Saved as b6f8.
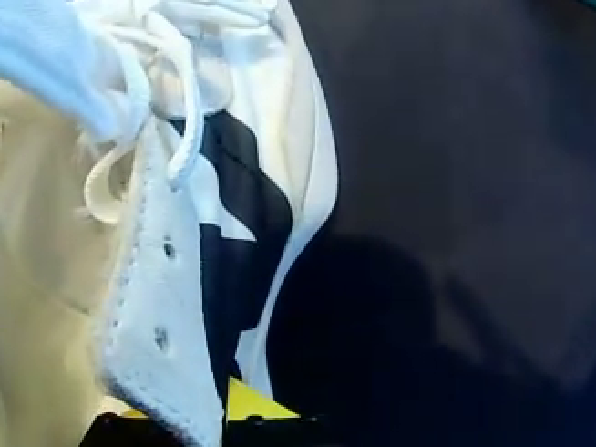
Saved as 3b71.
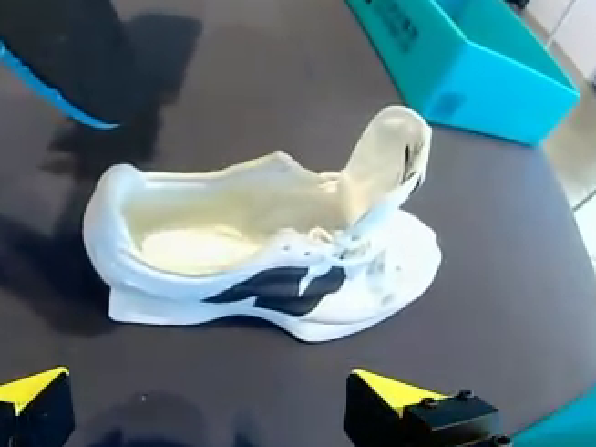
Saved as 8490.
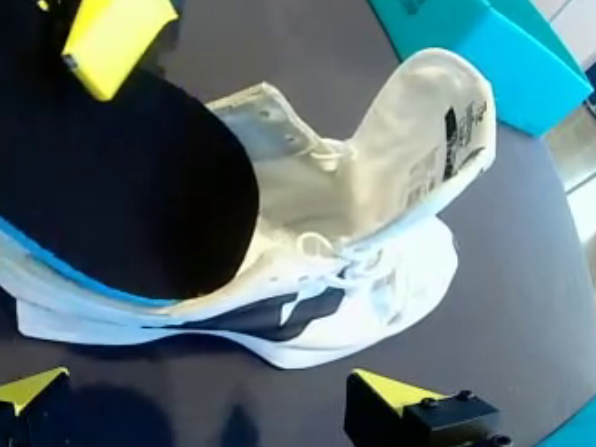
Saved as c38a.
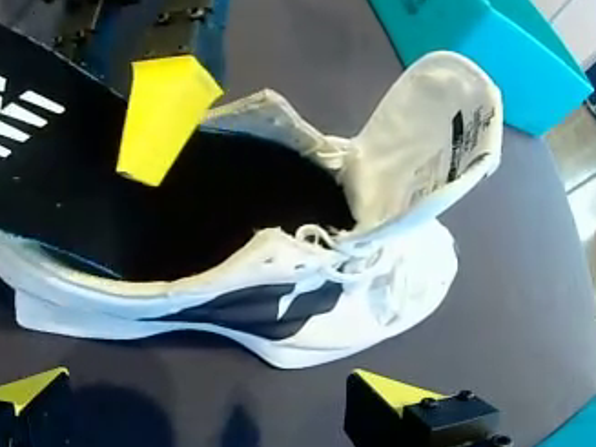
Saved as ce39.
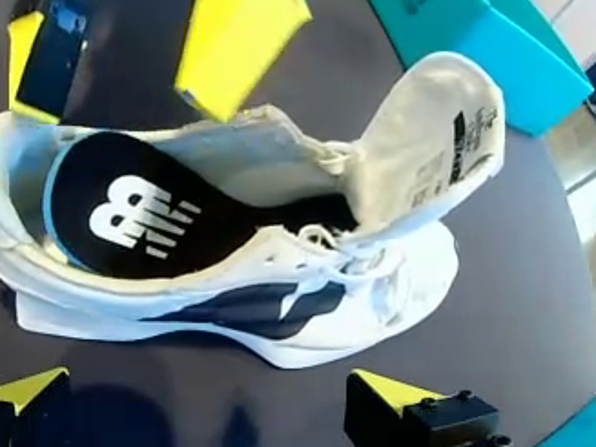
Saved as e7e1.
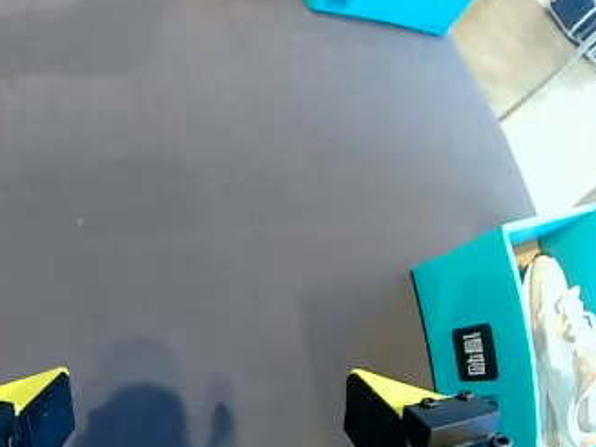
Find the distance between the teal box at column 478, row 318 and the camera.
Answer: 33.7 cm
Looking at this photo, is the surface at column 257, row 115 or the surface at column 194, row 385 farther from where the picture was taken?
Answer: the surface at column 257, row 115
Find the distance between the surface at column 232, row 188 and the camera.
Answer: 37.9 cm
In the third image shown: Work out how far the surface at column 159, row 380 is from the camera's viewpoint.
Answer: 19.3 cm
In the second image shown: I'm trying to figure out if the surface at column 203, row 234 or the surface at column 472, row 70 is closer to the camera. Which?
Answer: the surface at column 203, row 234
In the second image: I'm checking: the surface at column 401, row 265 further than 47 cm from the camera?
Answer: no
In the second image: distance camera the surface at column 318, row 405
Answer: 28.0 cm
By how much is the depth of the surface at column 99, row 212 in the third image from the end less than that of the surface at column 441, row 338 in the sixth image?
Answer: 26.9 cm
